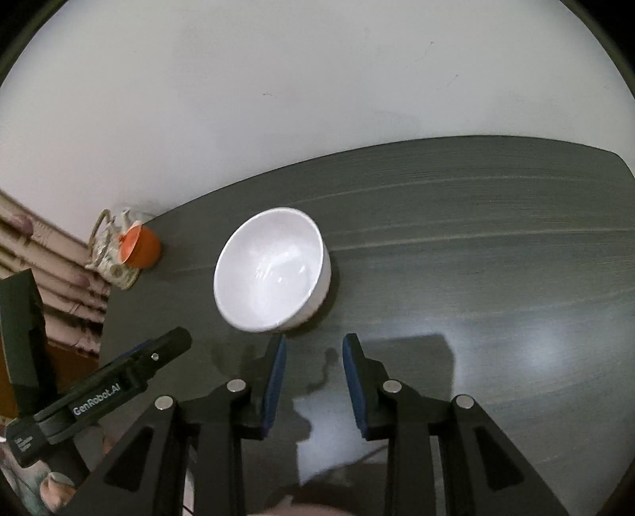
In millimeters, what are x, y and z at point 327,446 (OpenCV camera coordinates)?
(13, 159, 189)

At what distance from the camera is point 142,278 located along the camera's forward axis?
418 millimetres

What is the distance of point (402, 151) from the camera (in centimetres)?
26.9

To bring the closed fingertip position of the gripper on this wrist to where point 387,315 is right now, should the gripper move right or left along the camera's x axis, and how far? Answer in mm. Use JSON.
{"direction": "right", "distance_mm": 65}

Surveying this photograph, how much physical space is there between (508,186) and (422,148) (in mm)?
118

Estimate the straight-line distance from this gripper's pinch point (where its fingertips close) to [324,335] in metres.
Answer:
0.104

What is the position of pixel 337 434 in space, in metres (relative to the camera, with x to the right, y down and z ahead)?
(0.021, 0.145, 0.191)

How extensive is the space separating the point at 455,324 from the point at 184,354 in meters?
0.329

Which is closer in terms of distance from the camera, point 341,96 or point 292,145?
point 341,96

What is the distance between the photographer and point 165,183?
0.380 metres

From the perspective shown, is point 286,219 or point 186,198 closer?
point 286,219

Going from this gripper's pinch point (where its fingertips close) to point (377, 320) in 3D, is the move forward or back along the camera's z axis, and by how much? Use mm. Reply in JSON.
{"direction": "forward", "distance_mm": 86}

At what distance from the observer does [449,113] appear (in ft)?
0.711

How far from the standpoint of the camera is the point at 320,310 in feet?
0.791

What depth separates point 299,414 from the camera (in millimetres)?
211

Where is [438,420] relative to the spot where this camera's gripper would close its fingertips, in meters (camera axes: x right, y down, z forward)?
(0.037, 0.009, -0.070)

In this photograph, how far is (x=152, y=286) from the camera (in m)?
0.390

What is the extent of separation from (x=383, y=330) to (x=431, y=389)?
0.230 feet

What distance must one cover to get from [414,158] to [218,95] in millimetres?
253

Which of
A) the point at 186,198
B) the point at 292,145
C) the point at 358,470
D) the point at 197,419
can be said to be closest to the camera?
the point at 197,419

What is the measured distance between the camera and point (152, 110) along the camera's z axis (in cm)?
23.0

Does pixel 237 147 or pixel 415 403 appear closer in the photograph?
pixel 415 403

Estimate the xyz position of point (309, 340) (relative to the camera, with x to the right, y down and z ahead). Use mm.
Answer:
(-4, 64, 235)

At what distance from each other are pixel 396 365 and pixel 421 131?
27.6 cm

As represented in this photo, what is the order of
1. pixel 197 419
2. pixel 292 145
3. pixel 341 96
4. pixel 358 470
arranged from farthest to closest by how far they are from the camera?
pixel 292 145, pixel 341 96, pixel 358 470, pixel 197 419

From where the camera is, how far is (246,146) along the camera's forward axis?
12.17 inches

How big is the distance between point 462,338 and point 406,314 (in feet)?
0.185
